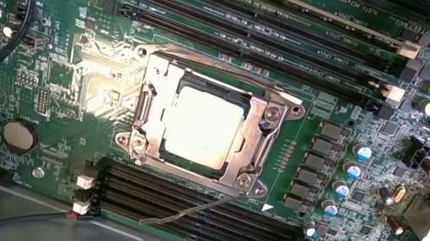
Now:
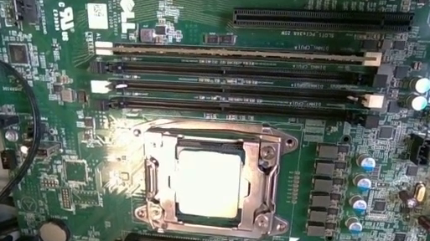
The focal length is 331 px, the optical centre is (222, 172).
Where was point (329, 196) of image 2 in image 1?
[316, 174]
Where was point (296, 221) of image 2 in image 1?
[276, 189]
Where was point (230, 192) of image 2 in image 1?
[222, 143]
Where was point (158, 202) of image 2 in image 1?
[144, 132]
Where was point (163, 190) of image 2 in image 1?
[153, 121]
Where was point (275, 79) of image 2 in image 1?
[304, 41]
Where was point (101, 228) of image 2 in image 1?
[74, 143]
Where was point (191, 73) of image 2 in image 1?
[220, 5]
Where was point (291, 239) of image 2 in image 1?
[265, 206]
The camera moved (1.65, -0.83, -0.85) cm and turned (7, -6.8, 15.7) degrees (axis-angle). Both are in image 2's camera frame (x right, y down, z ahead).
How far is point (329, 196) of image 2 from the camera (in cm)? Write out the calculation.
Same point in image 1: (316, 174)
Lens distortion: small
Without the rotation = (316, 174) rotated by (-7, 6.8, -15.7) degrees = (363, 183)
Disparity in x = 363 - 329 = 34 px
Pixels from centre = 363 - 222 = 141 px
Depth = (focal length * move right - pixels from centre * move ahead) / disparity = (331 * 1.65 - 141 * (-0.85)) / 34 = (546.15 - (-119.85)) / 34 = 666 / 34 = 19.6 cm
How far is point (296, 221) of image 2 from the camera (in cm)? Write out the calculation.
Same point in image 1: (276, 189)
Lens distortion: small
Without the rotation = (276, 189) rotated by (-7, 6.8, -15.7) degrees = (326, 209)
Disparity in x = 326 - 296 = 30 px
Pixels from centre = 326 - 222 = 104 px
Depth = (focal length * move right - pixels from centre * move ahead) / disparity = (331 * 1.65 - 104 * (-0.85)) / 30 = (546.15 - (-88.4)) / 30 = 634.55 / 30 = 21.2 cm
